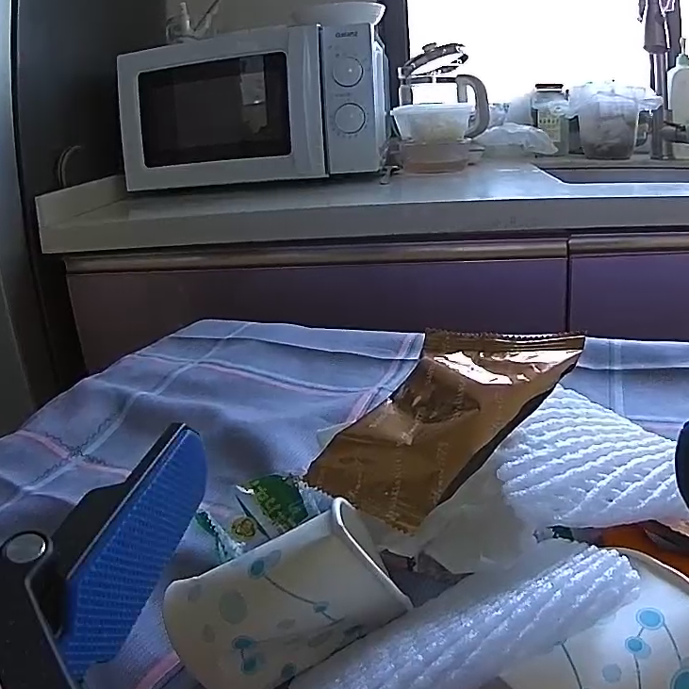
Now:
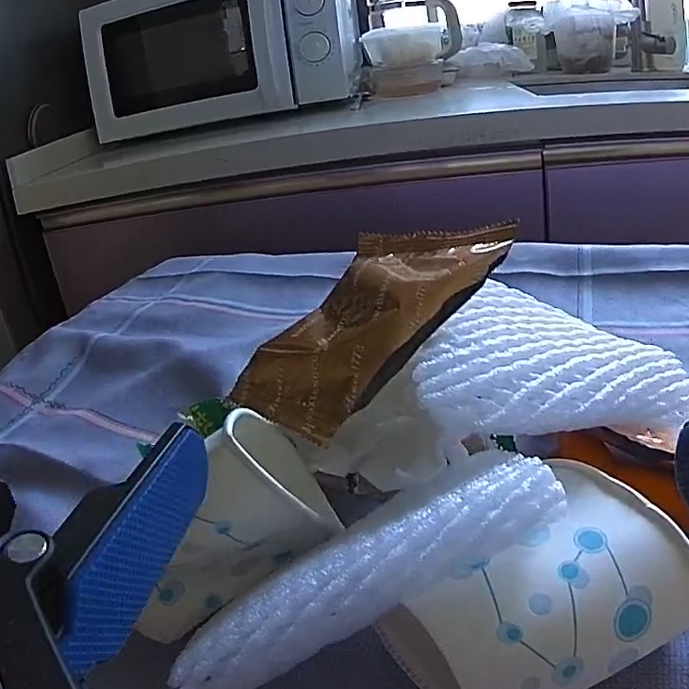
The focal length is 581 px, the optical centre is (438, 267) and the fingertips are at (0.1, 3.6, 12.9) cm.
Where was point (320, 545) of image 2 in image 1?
[398, 621]
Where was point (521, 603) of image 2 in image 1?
[596, 673]
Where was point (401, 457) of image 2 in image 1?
[481, 545]
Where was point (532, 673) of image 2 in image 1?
out of view
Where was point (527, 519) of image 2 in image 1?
[608, 603]
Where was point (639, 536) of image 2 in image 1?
out of view
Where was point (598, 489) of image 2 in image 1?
[651, 573]
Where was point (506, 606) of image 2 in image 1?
[585, 675]
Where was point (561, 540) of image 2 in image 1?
[626, 619]
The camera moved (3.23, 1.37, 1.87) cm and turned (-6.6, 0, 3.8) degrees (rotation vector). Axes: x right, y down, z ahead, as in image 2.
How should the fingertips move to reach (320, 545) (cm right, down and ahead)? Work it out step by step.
Same point in image 1: (398, 621)
Lens distortion: too large to triangulate
Depth ~ 14.4 cm
Right of the camera ~ -3.2 cm
Down from the camera ~ 7.6 cm
From the fingertips = (right, down, depth) - fingertips = (-3.2, 7.6, 14.4) - (0.1, 3.6, 12.9) = (-3.3, 4.0, 1.5) cm
Would closing now pinch that exact spot? no
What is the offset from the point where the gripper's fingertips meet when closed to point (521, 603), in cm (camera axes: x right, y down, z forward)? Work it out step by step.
Same point in image 1: (596, 673)
Lens distortion: too large to triangulate
Depth ~ 12.7 cm
Right of the camera ~ 2.1 cm
Down from the camera ~ 8.4 cm
From the fingertips = (right, down, depth) - fingertips = (2.1, 8.4, 12.7) - (0.1, 3.6, 12.9) = (2.0, 4.8, -0.2) cm
Would closing now pinch that exact spot? no
